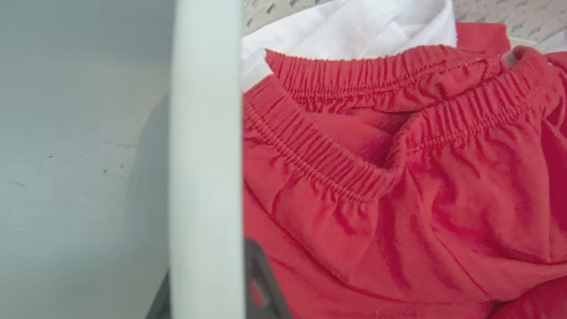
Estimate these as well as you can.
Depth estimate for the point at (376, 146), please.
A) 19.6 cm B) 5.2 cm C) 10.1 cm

A) 19.6 cm

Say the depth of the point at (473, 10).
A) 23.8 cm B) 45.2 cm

A) 23.8 cm

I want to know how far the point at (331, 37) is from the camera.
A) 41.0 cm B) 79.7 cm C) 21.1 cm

C) 21.1 cm

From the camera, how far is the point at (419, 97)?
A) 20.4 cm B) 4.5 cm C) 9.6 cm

A) 20.4 cm

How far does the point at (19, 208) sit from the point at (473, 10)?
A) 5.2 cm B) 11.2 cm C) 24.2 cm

C) 24.2 cm

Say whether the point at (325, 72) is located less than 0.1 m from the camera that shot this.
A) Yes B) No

B) No

